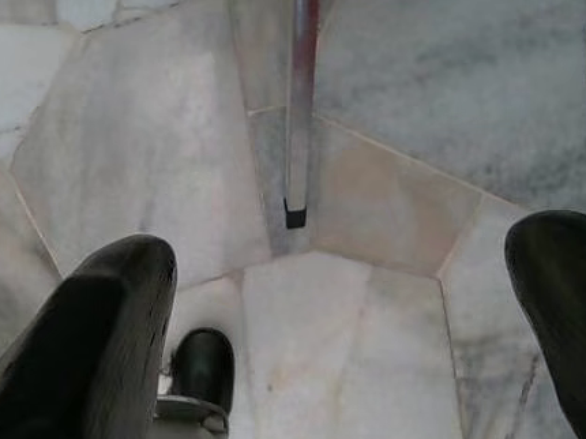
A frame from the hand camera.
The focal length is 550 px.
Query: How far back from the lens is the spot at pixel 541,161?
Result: 26.3in.
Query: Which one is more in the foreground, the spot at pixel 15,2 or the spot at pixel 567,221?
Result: The spot at pixel 567,221.
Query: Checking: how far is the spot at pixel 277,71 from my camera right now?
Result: 25.4in.
